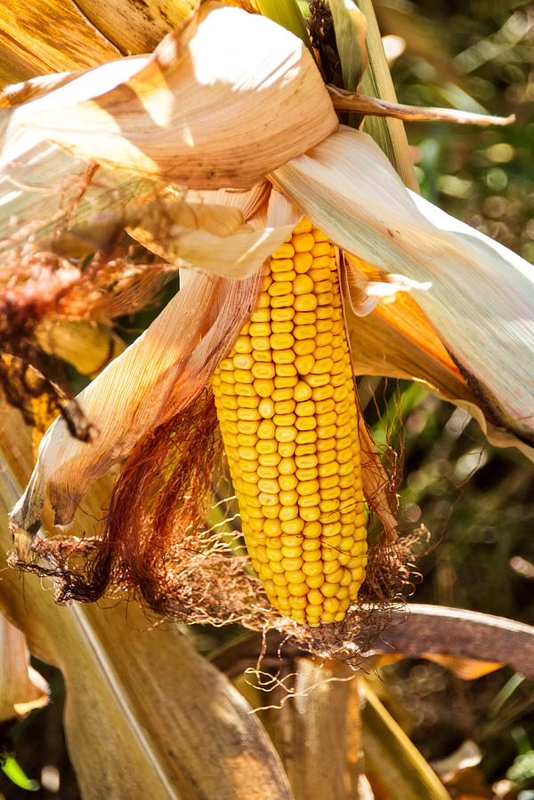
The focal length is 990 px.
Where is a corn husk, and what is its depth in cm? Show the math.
Pixel: (146, 383)
Opposite edges: (20, 527), (295, 210)
Apparent size = √((295 − 20)² + (527 − 210)²) = 420 px
True size ≈ 17.5 cm
Depth = focal length × true size ÷ apparent size = 990 × 17.5 ÷ 420 = 41.2 cm
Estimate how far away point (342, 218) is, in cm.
35.8
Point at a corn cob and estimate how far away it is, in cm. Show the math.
Pixel: (298, 436)
Opposite edges: (295, 229), (309, 624)
Apparent size = √((309 − 295)² + (624 − 229)²) = 395 px
True size ≈ 16.4 cm
Depth = focal length × true size ÷ apparent size = 990 × 16.4 ÷ 395 = 41.1 cm
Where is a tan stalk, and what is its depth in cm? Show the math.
Pixel: (409, 111)
Opposite edges: (331, 99), (514, 120)
Apparent size = √((514 − 331)² + (120 − 99)²) = 184 px
True size ≈ 6.7 cm
Depth = focal length × true size ÷ apparent size = 990 × 6.7 ÷ 184 = 36.0 cm
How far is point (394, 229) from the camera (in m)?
0.356
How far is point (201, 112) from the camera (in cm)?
33.2
